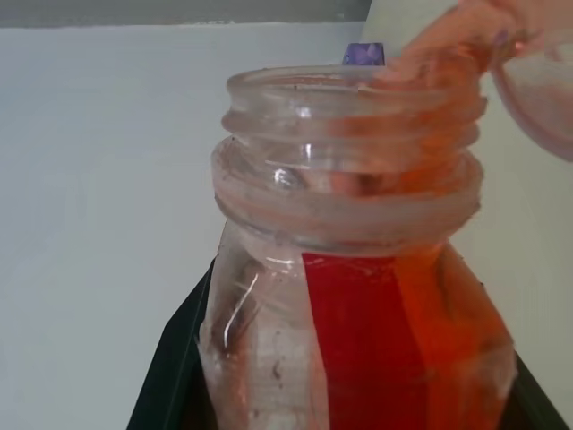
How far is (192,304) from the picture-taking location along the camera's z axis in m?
0.076

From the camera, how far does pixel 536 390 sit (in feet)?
0.226

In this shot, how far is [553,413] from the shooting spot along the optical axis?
65 mm
